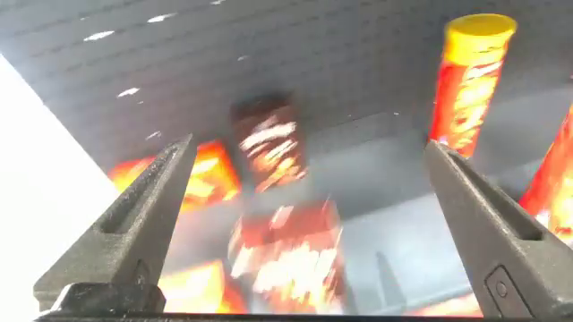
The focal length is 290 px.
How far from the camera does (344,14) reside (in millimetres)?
364

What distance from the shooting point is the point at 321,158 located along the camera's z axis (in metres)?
0.499

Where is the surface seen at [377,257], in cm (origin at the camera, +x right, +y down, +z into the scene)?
(11.4, 11.6, 36.9)

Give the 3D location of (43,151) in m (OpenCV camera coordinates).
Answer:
(-0.311, -0.016, 0.374)

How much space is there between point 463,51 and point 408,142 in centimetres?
20.6

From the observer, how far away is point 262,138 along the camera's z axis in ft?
1.276

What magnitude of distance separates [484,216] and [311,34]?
336 mm

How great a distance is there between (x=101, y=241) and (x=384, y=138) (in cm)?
49.5

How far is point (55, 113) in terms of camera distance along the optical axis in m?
0.349

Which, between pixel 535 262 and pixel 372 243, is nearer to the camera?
pixel 535 262

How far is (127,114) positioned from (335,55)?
0.910ft

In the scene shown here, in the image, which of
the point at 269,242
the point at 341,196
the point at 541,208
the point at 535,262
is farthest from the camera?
the point at 341,196

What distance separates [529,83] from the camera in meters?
0.537

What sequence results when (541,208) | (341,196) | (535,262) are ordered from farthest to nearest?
(341,196) > (541,208) > (535,262)

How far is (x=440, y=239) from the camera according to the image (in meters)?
0.375

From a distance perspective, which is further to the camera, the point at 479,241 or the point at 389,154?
the point at 389,154

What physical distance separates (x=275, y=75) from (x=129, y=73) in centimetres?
17.5

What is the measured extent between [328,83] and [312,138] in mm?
91

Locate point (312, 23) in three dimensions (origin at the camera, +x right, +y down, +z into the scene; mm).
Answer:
(31, -172, 359)

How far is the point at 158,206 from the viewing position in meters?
0.087

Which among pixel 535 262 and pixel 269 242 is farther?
pixel 269 242

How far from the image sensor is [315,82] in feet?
1.346

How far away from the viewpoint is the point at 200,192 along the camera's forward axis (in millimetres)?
434
